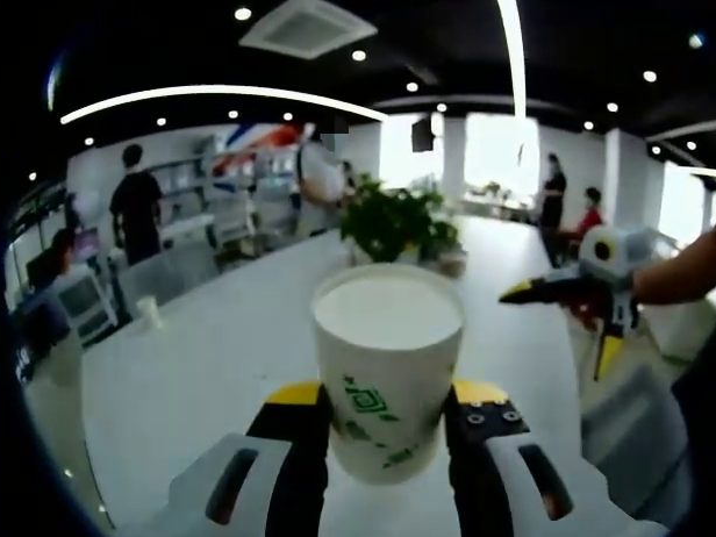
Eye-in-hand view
What's the camera's distance to the spot near (x=392, y=222)? Round it. around 69 cm
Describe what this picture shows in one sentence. A gripper holds a white cup with green markings over a long white table in a busy indoor room, with people, a leafy green plant and bright windows in the background.
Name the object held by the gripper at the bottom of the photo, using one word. Cup
Between the spot near (x=392, y=222) and the white desk near (x=191, y=374), how far is it? Round it. around 65 cm
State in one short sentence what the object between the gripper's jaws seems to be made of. It seems to be made of paper.
